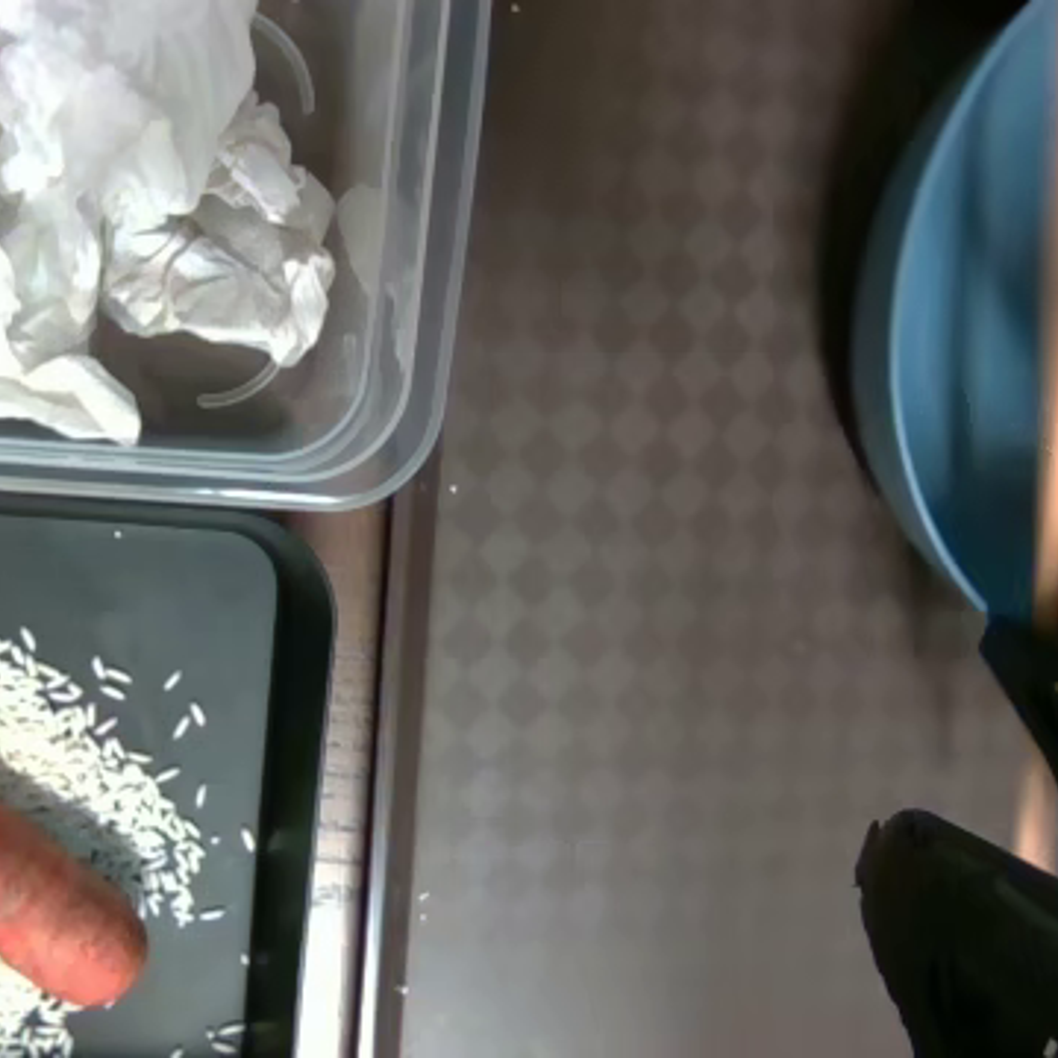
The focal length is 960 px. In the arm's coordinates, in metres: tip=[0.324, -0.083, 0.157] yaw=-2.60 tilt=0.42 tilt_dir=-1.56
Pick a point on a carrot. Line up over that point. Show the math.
Carrot: at (54, 915)
Spot straight below the gripper: (262, 598)
Offset right in the picture ≈ -0.052 m
Offset up in the picture ≈ -0.070 m
Picture right, in the arm's axes = (cos(yaw), sin(yaw)) = (cos(-2.60), sin(-2.60)) = (-0.857, -0.516)
Picture up, in the arm's axes = (-sin(yaw), cos(yaw)) = (0.516, -0.857)
Move = offset right · picture right + offset up · picture up = -0.052 · (-0.857, -0.516) + (-0.070) · (0.516, -0.857) = (0.008, 0.087) m
Target = tip + move = (0.324, -0.083) + (0.008, 0.087) = (0.332, 0.004) m
Distance to move = √(0.008² + 0.087²) = 0.087 m
Already lined up (within 0.02 m)? 0.087 ≥ 0.02, so no
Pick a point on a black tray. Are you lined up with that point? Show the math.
Black tray: at (171, 589)
Spot straight below the gripper: (262, 598)
Offset right in the picture ≈ -0.023 m
Offset up in the picture ≈ 0.003 m
Picture right, in the arm's axes = (cos(yaw), sin(yaw)) = (cos(-2.60), sin(-2.60)) = (-0.857, -0.516)
Picture up, in the arm's axes = (-sin(yaw), cos(yaw)) = (0.516, -0.857)
Move = offset right · picture right + offset up · picture up = -0.023 · (-0.857, -0.516) + 0.003 · (0.516, -0.857) = (0.021, 0.009) m
Target = tip + move = (0.324, -0.083) + (0.021, 0.009) = (0.345, -0.074) m
Distance to move = √(0.021² + 0.009²) = 0.023 m
Lined up (within 0.02 m)? 0.023 ≥ 0.02, so no
